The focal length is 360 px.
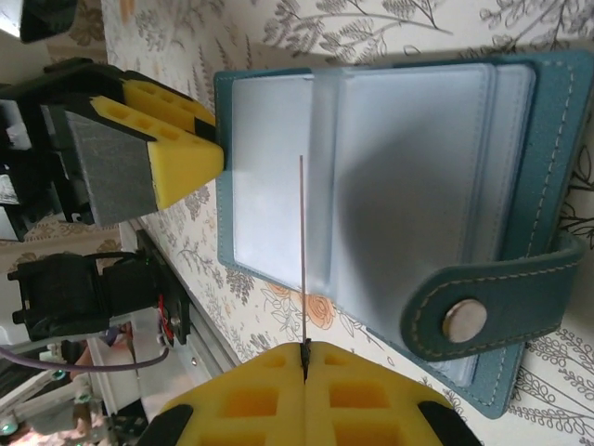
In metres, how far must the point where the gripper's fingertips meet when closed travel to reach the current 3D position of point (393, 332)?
0.053

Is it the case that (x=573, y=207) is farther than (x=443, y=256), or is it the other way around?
(x=443, y=256)

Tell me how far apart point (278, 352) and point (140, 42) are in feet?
1.341

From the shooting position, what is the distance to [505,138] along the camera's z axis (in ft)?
0.302

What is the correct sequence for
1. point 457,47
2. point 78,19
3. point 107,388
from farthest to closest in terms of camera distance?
point 107,388, point 78,19, point 457,47

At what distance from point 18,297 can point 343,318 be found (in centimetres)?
35.8

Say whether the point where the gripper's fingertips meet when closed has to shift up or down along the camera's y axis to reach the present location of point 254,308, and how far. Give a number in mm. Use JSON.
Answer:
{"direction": "down", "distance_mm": 25}

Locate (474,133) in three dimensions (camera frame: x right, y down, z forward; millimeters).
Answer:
(48, -24, 98)

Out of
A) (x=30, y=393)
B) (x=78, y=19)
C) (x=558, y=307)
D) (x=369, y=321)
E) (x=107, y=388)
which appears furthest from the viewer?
(x=30, y=393)

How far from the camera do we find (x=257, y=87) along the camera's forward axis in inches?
6.34

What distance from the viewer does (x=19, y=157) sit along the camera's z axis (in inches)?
6.08

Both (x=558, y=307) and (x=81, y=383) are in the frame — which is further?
(x=81, y=383)

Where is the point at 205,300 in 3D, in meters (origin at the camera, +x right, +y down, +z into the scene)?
(-0.090, 0.075, 0.348)

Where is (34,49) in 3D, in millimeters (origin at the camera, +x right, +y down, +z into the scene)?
(-126, -82, 170)

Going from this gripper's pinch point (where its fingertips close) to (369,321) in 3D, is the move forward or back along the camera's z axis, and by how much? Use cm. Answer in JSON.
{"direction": "forward", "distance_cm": 5.1}

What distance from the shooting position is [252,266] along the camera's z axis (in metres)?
0.191

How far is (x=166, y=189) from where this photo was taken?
167mm

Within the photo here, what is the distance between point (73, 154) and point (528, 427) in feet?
0.646

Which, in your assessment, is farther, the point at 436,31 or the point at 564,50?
the point at 436,31

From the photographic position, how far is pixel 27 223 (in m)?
0.170

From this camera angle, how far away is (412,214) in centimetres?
11.9

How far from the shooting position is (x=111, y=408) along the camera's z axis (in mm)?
842

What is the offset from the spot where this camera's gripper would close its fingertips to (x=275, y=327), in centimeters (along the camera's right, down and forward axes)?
(-1.7, 3.2, 14.1)

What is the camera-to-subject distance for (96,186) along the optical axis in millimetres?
162

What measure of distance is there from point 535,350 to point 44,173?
0.205 m

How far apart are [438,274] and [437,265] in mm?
49
